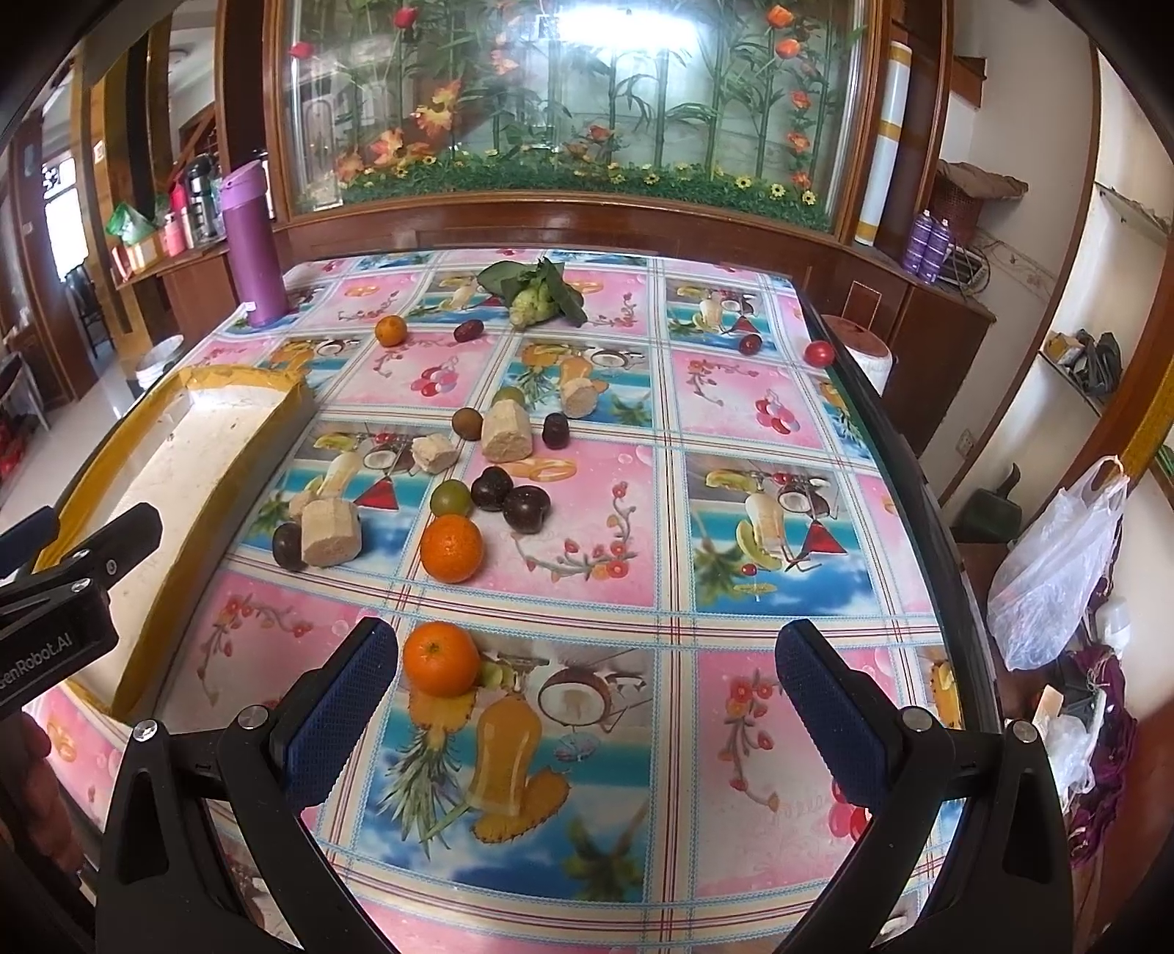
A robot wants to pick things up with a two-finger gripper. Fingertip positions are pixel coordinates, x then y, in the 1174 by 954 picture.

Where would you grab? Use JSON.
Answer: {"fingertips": [[406, 575], [503, 546]]}

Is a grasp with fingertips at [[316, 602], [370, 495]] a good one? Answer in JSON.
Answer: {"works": true}

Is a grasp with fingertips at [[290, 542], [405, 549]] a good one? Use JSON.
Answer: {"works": false, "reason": "blocked"}

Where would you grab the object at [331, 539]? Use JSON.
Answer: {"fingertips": [[334, 602], [351, 494]]}

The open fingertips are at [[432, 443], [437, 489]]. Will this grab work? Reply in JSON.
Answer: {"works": true}

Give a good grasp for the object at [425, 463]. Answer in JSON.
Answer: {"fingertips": [[406, 449], [472, 473]]}

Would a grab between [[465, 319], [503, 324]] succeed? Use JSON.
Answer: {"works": false, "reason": "misses"}

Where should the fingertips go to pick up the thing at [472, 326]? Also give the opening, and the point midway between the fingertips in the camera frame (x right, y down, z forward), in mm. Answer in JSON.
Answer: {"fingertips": [[449, 334], [486, 339]], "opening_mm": 43, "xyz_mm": [-112, -148, 408]}

